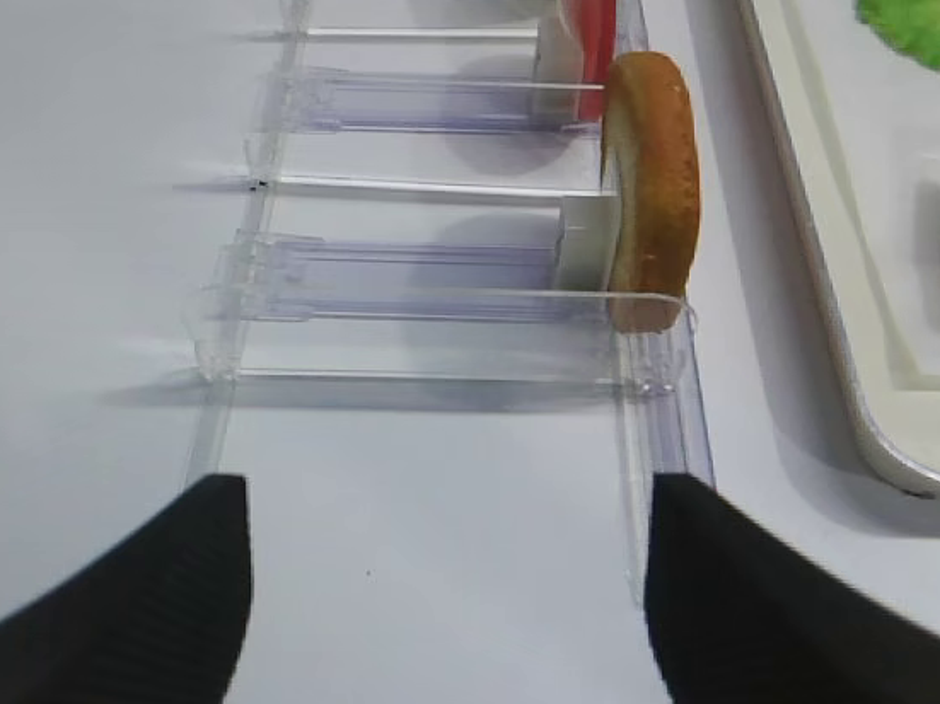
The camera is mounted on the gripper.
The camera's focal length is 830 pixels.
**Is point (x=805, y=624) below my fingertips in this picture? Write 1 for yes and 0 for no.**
1

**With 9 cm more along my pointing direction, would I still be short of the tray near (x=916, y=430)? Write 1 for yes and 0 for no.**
1

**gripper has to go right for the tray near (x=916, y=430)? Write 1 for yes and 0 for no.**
1

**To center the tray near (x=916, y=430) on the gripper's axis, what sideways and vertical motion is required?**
16.5 cm right; 6.7 cm down

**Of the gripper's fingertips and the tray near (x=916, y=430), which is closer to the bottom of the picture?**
the gripper's fingertips

